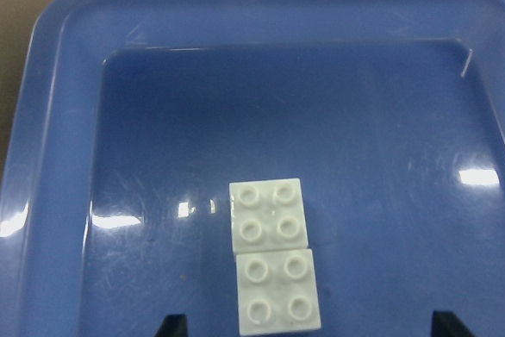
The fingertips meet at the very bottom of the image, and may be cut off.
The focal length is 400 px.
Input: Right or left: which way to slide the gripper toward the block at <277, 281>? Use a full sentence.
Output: Aligning the TCP with the block at <277, 281> requires a shift to the left.
